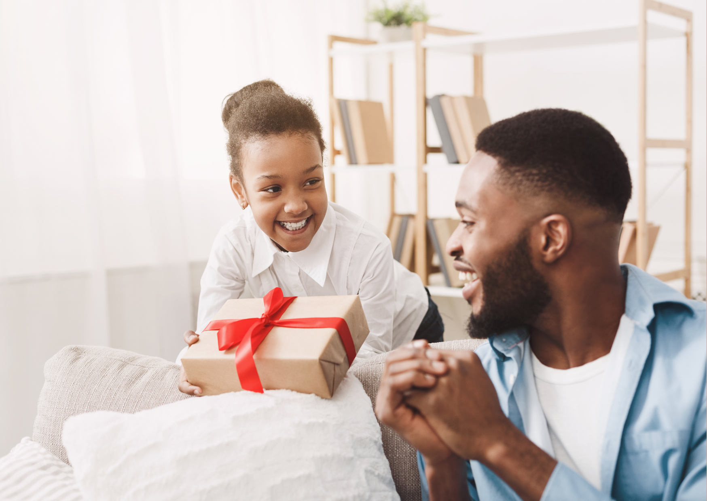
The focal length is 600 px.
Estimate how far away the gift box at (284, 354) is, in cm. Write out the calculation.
Edges: (193, 344), (360, 348)
Real size ~ 26.6 cm
Apparent size = sqrt((360 - 193)**2 + (348 - 344)**2) = 167 px
Distance from the camera = focal length * real size / apparent size = 600 * 26.6 / 167 = 95.6 cm
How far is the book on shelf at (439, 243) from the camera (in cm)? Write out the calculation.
Edges: (442, 218), (448, 286)
Real size ~ 28.3 cm
Apparent size = sqrt((448 - 442)**2 + (286 - 218)**2) = 68 px
Distance from the camera = focal length * real size / apparent size = 600 * 28.3 / 68 = 249.7 cm
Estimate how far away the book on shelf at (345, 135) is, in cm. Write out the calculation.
Edges: (340, 98), (350, 164)
Real size ~ 29.3 cm
Apparent size = sqrt((350 - 340)**2 + (164 - 98)**2) = 67 px
Distance from the camera = focal length * real size / apparent size = 600 * 29.3 / 67 = 262.4 cm
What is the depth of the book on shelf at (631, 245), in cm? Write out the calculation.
Edges: (635, 221), (635, 264)
Real size ~ 15.4 cm
Apparent size = 264 - 221 = 43 px
Distance from the camera = focal length * real size / apparent size = 600 * 15.4 / 43 = 214.9 cm
